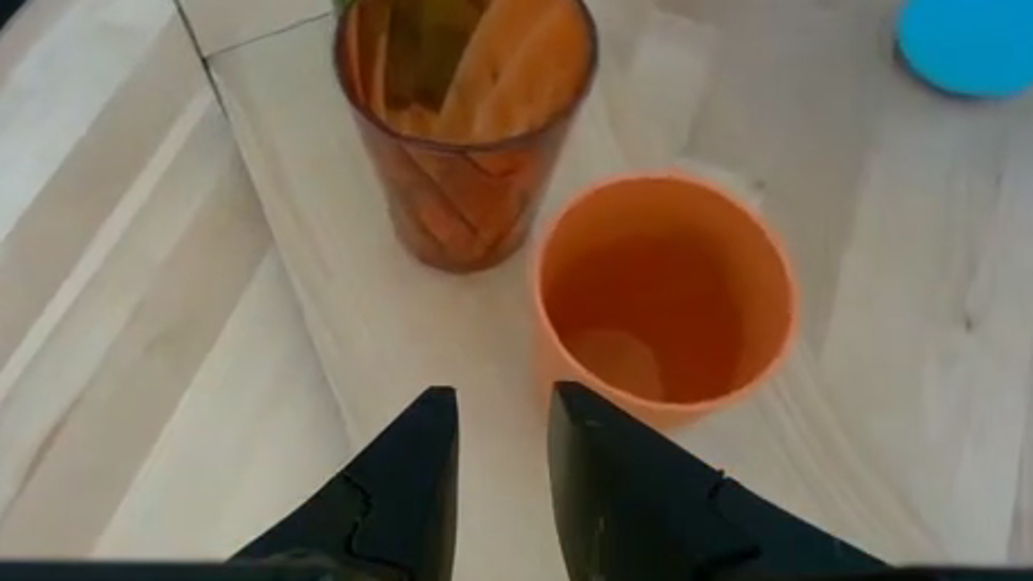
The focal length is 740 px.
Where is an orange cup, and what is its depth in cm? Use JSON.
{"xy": [664, 268], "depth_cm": 27.7}
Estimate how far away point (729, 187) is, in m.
0.40
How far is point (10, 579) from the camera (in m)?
0.03
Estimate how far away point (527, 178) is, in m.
0.27
